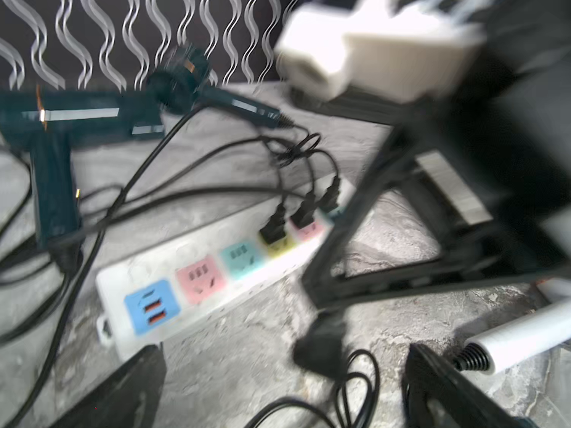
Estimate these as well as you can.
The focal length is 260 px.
Guess how far the white power strip at pixel (x=203, y=276) is from the lens.
(a) 231 mm
(b) 139 mm
(c) 84 mm
a
distance left right from fingers to the white power strip at pixel (x=203, y=276)?
(a) 75 mm to the left
(b) 75 mm to the right
a
